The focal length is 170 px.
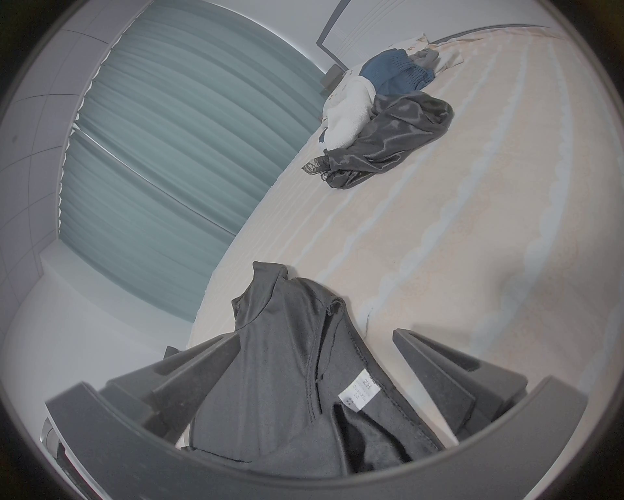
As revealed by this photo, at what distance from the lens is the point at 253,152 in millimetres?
1271

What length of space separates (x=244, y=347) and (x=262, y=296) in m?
0.10

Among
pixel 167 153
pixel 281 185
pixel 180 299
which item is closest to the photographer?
pixel 281 185

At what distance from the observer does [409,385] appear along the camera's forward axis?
0.269 feet

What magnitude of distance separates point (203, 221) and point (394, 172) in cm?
168.9

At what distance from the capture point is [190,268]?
163.6 cm

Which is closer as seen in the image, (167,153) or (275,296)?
(275,296)

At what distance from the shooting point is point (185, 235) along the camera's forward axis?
1447 millimetres

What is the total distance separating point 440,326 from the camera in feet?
0.29

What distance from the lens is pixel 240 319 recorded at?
31.8cm

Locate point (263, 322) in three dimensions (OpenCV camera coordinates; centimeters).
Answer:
(-7.8, 11.6, 25.5)

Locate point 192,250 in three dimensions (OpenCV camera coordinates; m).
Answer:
(-1.241, 0.008, 1.546)

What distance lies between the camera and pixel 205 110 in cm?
97.1

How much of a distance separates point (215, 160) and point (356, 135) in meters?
1.43

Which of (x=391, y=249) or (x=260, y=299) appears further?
(x=260, y=299)

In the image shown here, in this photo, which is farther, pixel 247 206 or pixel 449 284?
pixel 247 206

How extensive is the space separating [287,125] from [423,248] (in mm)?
1559

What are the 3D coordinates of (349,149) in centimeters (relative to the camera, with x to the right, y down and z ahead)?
(6.2, -16.4, 24.8)

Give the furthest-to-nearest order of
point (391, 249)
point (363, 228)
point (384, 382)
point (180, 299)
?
point (180, 299)
point (363, 228)
point (391, 249)
point (384, 382)

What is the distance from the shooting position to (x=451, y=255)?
10.4 centimetres

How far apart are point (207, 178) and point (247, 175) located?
1.190 ft

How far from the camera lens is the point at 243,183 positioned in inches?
54.22

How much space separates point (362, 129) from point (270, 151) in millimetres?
1320
